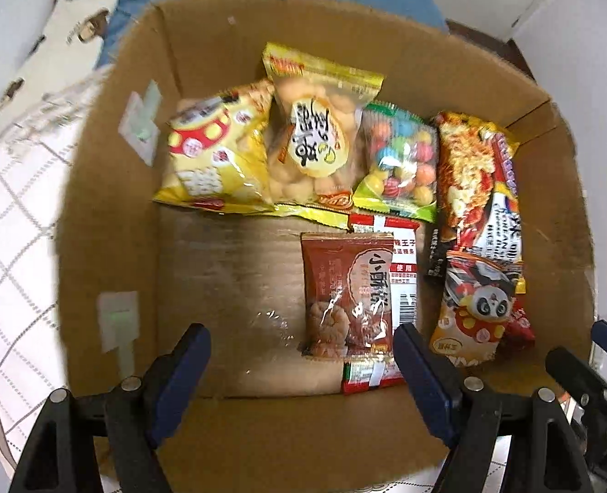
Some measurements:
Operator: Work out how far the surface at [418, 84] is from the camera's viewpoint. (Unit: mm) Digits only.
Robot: 182
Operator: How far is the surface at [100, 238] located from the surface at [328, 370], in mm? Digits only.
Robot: 171
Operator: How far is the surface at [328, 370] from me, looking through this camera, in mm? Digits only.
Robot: 192
